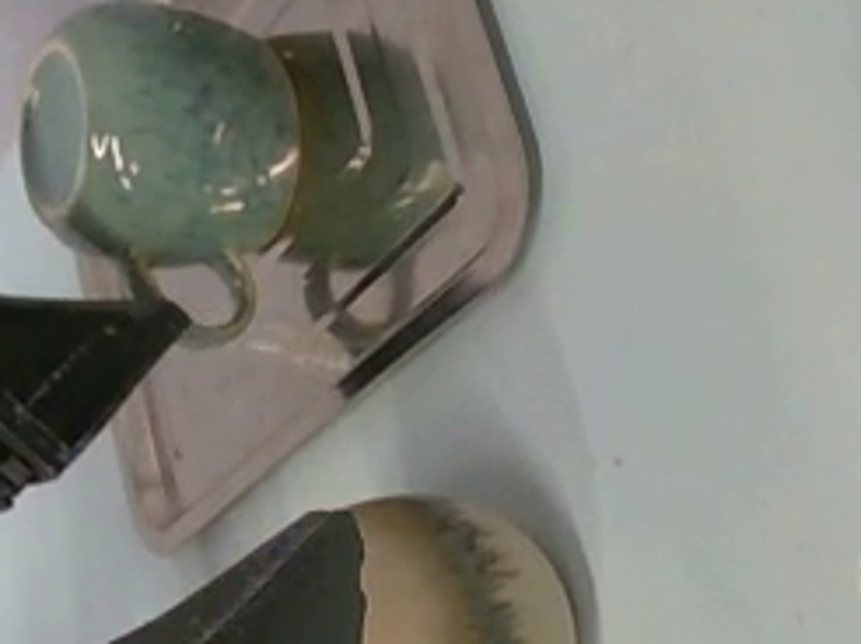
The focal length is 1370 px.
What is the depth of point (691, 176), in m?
0.402
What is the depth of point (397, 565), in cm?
40.1
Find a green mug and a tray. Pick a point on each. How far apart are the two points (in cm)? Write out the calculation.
Green mug: pixel (162, 110), depth ≈ 51.7 cm
Tray: pixel (404, 19), depth ≈ 50.5 cm
Gap in the image plane ≈ 9.8 cm
Depth gap = 51.7 − 50.5 = 1.2 cm
Total distance = √(gap in the image plane² + depth gap²) = √(9.8² + 1.2²) = 9.9 cm
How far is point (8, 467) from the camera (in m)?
0.459
